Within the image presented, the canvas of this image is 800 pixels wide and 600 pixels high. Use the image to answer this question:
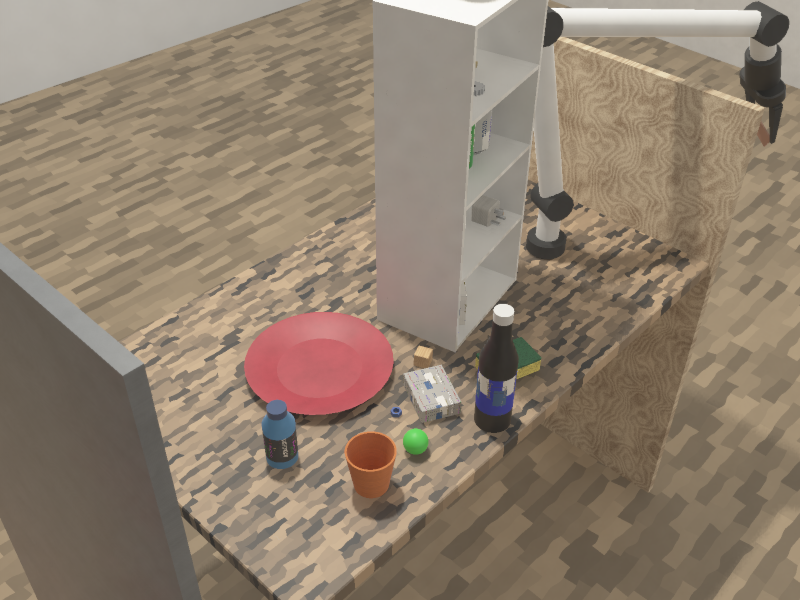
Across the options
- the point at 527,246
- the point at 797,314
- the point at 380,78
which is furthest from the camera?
the point at 797,314

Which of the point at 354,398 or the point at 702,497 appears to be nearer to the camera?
the point at 354,398

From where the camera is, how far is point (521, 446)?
7.640 feet

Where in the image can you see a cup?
(370,457)

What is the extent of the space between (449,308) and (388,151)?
29.2 centimetres

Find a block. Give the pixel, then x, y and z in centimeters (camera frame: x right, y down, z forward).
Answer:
[423, 357], at (4.0, 9.8, 151.9)

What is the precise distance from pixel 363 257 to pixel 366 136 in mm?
1886

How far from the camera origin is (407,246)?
1484 mm

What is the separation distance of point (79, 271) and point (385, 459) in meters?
1.885

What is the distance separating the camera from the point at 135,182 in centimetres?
329.9

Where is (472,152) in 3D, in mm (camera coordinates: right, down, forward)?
(117, -239, 1444)

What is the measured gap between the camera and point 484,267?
1.742 m

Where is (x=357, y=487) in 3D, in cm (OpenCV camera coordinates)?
(-6.3, 27.6, 131.2)

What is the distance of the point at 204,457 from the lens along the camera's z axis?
54.30 inches

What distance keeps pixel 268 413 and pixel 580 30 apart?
804 millimetres

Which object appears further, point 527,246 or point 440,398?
point 527,246

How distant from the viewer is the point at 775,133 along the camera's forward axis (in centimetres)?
178.3

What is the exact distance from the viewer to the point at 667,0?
419.9cm

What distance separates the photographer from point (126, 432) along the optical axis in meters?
0.779
